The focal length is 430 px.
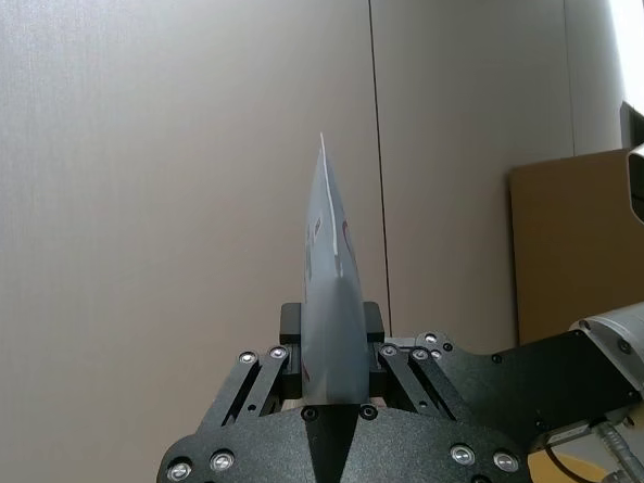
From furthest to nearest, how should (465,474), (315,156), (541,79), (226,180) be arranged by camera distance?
(541,79) → (315,156) → (226,180) → (465,474)

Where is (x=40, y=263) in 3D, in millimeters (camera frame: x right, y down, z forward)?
(-231, 18, 345)

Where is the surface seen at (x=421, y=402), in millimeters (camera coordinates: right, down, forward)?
(32, 52, 138)

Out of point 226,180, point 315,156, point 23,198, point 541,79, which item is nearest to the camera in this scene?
point 23,198

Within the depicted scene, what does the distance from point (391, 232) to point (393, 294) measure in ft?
0.317

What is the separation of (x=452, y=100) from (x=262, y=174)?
1.556 ft

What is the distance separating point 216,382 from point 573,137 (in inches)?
51.41

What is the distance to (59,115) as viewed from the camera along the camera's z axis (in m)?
0.357

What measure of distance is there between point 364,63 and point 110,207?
0.428 m

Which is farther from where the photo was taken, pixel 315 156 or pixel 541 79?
pixel 541 79

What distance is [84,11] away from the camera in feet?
1.223

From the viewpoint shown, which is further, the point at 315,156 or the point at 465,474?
the point at 315,156

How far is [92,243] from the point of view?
1.226 feet

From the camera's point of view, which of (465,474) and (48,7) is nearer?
(465,474)

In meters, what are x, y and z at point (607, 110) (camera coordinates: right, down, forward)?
(1.054, -0.485, 1.570)

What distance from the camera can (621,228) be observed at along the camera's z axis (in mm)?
791

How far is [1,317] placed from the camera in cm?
32.6

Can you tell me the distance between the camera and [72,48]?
36.5 centimetres

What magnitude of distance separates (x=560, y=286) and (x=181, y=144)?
796 millimetres

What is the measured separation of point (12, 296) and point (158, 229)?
13.1 cm

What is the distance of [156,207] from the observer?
41.5 centimetres

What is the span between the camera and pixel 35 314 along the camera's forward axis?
341 mm

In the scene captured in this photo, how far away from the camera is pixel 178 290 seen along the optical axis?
1.404 feet
